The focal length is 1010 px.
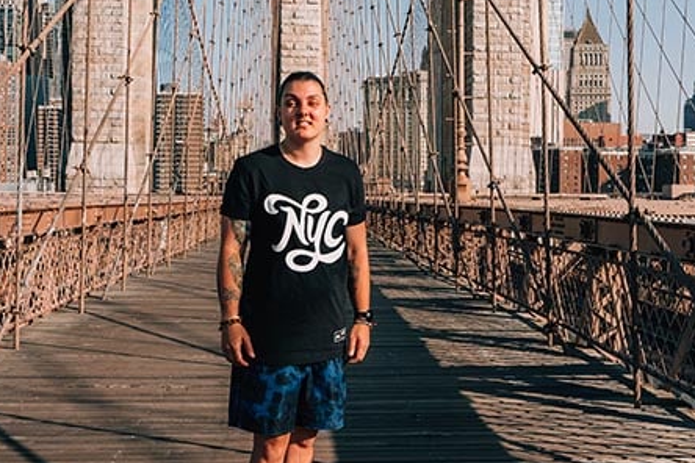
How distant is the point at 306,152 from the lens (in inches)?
110

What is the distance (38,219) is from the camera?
9.34 metres

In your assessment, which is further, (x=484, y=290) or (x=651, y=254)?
(x=484, y=290)

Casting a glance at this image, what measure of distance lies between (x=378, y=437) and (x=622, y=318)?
2.16 meters

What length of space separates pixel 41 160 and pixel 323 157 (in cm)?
1238

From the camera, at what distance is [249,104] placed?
25918mm

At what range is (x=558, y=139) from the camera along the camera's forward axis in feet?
92.9

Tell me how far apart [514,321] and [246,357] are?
6470 millimetres

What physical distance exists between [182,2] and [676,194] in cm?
1087

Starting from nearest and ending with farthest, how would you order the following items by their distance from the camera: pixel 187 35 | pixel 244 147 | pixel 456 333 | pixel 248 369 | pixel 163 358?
pixel 248 369 → pixel 163 358 → pixel 456 333 → pixel 187 35 → pixel 244 147

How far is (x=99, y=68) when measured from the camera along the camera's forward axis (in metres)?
24.6

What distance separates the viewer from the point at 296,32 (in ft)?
81.8

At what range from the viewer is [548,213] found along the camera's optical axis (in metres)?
7.90

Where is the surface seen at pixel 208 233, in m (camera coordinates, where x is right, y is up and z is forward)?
(-3.48, -0.04, 25.61)

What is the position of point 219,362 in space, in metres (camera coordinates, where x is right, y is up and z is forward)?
(-0.83, -0.84, 6.66)

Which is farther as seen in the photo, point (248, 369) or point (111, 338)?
point (111, 338)

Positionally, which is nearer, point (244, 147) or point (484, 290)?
point (484, 290)

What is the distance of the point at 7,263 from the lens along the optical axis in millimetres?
7415

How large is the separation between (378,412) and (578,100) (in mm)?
15786

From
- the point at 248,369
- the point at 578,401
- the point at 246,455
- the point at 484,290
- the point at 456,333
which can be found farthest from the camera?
the point at 484,290

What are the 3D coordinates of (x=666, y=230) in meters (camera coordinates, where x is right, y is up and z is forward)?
(1.80, 0.01, 5.69)

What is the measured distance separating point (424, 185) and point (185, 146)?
14756 millimetres

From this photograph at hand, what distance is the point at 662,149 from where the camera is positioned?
60.0ft
